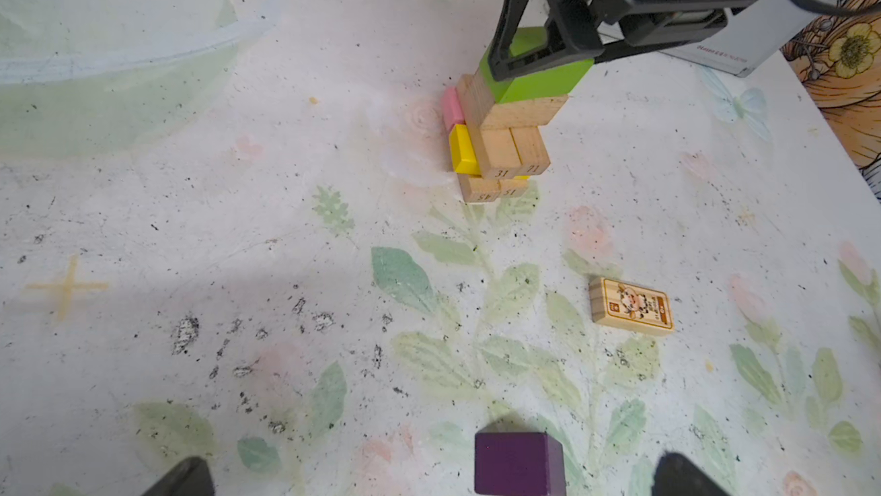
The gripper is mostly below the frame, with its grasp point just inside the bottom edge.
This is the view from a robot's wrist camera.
How far is the pink block @ (454, 116) from where the picture was taken? Measure in centimeters. 32.6
How far is the lime-green block @ (548, 87) from where the picture was taken? Measure in centimeters. 28.8
How far is the purple block @ (516, 457) from where the picture was taken? Measure in centimeters. 24.7
Is the purple block @ (516, 457) left or right of the robot hand? right
Is the pink block @ (454, 116) sitting left or right of the fingertips? right
In image terms, is the lime-green block @ (548, 87) left of the end effector? No
Which vertical adjustment, up or down in the camera picture, aims the jaws straight at the lime-green block @ (548, 87)? up
